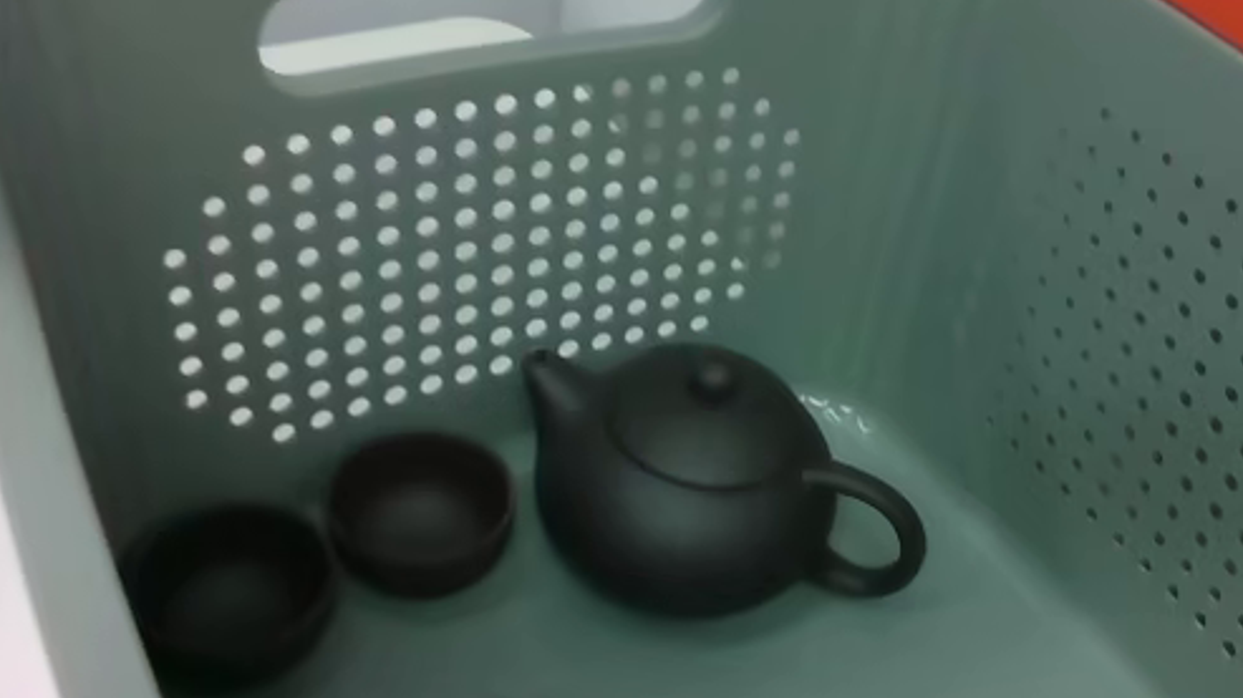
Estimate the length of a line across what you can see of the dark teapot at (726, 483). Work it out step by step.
True span ≈ 6.8 cm
Endpoints: (711, 347), (741, 609)
Apparent span = √((741 - 711)² + (609 - 347)²) = 264 px
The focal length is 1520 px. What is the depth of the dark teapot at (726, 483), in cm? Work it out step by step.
Distance = focal length · true span / apparent span = 1520 · 6.8 / 264 = 39.2 cm
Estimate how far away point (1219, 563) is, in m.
0.387
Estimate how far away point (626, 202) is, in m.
0.413
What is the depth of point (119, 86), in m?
0.311
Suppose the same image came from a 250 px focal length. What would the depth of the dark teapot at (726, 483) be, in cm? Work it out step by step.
Distance = focal length · true span / apparent span = 250 · 6.8 / 264 = 6.4 cm
